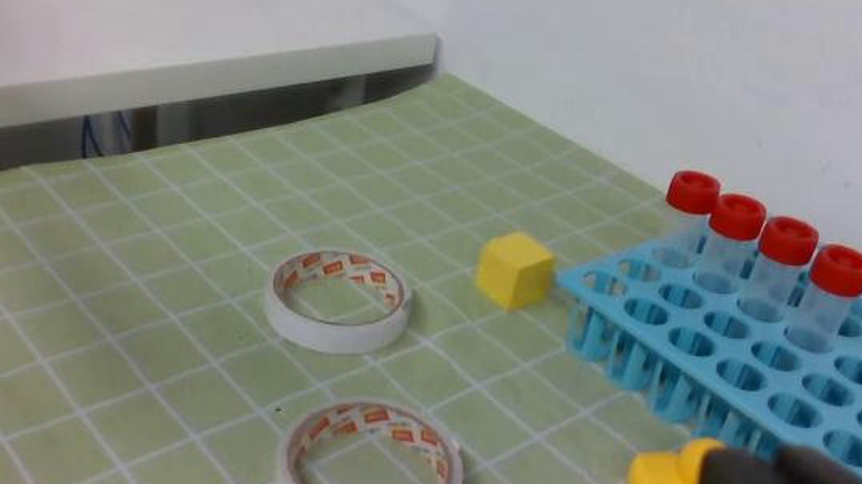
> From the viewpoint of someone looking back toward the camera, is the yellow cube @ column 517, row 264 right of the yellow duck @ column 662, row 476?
yes
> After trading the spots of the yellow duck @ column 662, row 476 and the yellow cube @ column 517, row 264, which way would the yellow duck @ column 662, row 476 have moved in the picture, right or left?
left
